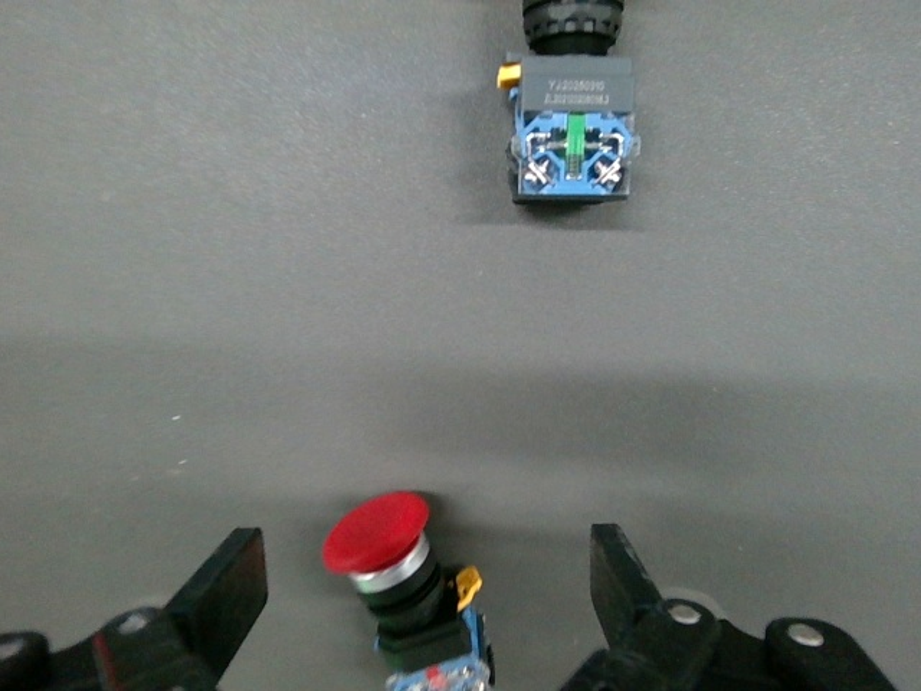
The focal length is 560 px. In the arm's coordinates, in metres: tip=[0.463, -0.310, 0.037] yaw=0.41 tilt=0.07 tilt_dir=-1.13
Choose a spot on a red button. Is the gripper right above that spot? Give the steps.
Red button: at (377, 537)
Spot straight below the gripper: (437, 498)
Gap right in the image ≈ -0.019 m
Gap up in the image ≈ -0.004 m
Image right, in the arm's axes = (cos(yaw), sin(yaw)) = (cos(0.41), sin(0.41)) = (0.917, 0.399)
Image up, in the arm's axes = (-sin(yaw), cos(yaw)) = (-0.399, 0.917)
Move = gap right * image right + gap up * image up = -0.019 * (0.917, 0.399) + (-0.004) * (-0.399, 0.917) = (-0.016, -0.011) m
Goal = tip + move = (0.463, -0.310) + (-0.016, -0.011) = (0.447, -0.321) m
Length of the move = sqrt((-0.016)^2 + (-0.011)^2) = 0.019 m
Lined up (within 0.02 m)? 0.019 < 0.02, so yes
